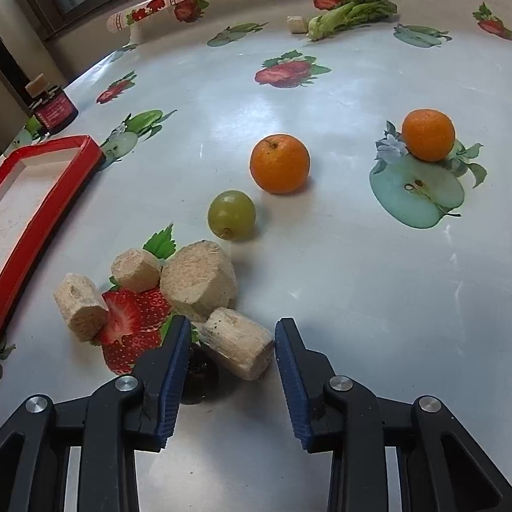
Operator: If a text caption were centered exactly between the small orange near column 279, row 159 and the green fruit near column 418, row 193, on which side of the caption would the small orange near column 279, row 159 be: right or left?
1: left
2: right
Robot: 1
Operator: If the image were flipped top-to-bottom, would the small orange near column 279, row 159 lie to the left or right of the green fruit near column 418, row 193?
1: right
2: left
Robot: 2
